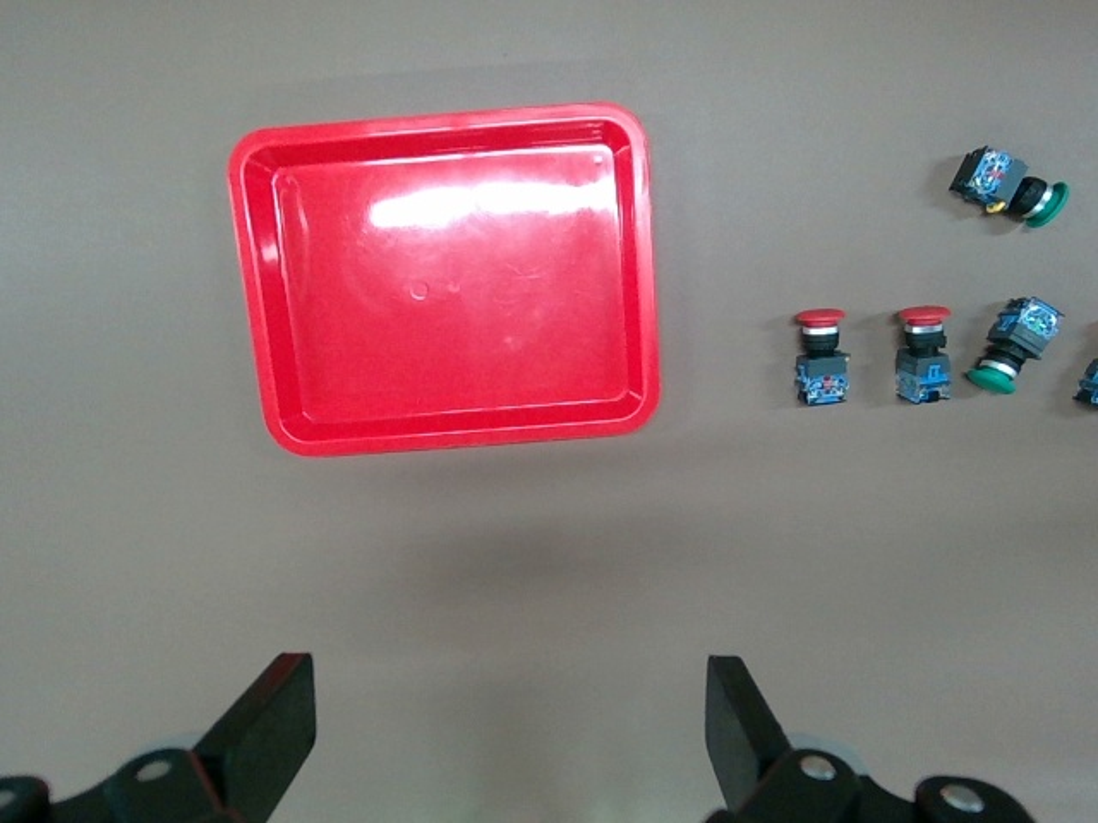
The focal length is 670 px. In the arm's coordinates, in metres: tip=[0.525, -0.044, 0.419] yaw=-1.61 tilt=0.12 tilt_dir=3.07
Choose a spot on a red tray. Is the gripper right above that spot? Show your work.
Red tray: at (452, 290)
Where the gripper would land: (544, 390)
Gap right in the picture ≈ -0.075 m
Gap up in the picture ≈ 0.087 m
Picture right, in the arm's axes = (cos(yaw), sin(yaw)) = (cos(-1.61), sin(-1.61)) = (-0.039, -0.999)
Picture up, in the arm's axes = (-sin(yaw), cos(yaw)) = (0.999, -0.039)
Move = gap right × picture right + gap up × picture up = -0.075 × (-0.039, -0.999) + 0.087 × (0.999, -0.039) = (0.090, 0.072) m
Goal = tip + move = (0.525, -0.044) + (0.090, 0.072) = (0.615, 0.028) m
Distance to move = √(0.090² + 0.072²) = 0.115 m
Lined up (within 0.02 m)? 0.115 ≥ 0.02, so no
